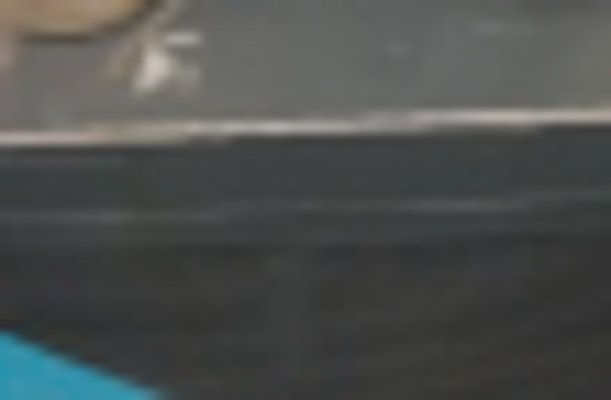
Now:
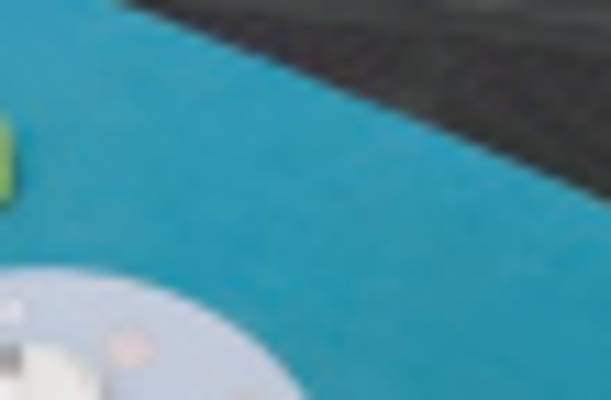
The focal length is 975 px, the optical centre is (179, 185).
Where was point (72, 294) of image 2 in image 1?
out of view
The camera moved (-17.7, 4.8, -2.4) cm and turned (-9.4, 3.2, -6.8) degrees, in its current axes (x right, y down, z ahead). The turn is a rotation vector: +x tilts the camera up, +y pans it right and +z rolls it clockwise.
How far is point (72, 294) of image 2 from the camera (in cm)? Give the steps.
Match in image 1: out of view, so can't triangulate
Depth ~ 37.2 cm
